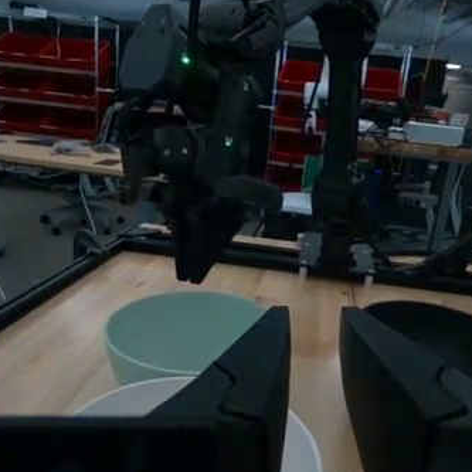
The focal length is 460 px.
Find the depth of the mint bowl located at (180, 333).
Depth: 45.1 centimeters.
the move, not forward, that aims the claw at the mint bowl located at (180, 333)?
11.0 centimeters to the left and 17.3 centimeters down, then it's aligned.
